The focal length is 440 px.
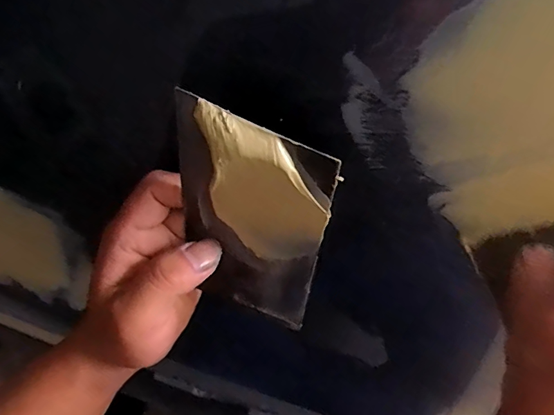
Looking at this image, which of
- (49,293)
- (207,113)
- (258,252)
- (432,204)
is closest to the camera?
(207,113)

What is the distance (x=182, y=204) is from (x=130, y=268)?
4.2 cm

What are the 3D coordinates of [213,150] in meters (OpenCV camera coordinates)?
(-0.027, -0.024, 0.182)

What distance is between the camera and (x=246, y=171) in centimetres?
18.5

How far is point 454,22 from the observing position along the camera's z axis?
0.522 feet

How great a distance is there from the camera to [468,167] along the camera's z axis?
187mm

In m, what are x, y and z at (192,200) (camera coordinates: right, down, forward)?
(-0.044, -0.004, 0.222)

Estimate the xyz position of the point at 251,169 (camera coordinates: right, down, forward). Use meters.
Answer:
(-0.011, -0.016, 0.184)

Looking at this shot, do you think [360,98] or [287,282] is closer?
[360,98]

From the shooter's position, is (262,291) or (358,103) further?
(262,291)

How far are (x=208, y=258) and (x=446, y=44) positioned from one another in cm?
14.4

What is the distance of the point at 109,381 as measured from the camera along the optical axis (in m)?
0.248

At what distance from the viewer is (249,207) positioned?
0.674 ft

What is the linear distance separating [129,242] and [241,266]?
0.205 feet

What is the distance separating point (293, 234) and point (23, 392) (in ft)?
0.587

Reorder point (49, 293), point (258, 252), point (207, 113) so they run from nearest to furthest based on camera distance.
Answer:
point (207, 113)
point (258, 252)
point (49, 293)

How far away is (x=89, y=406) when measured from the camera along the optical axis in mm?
248

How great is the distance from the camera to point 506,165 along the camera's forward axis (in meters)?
0.181

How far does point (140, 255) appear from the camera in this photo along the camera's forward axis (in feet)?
0.730

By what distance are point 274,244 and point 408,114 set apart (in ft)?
0.282

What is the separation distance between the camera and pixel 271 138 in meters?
0.176

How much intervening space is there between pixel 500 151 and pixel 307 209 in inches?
3.12

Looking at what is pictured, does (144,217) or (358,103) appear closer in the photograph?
(358,103)
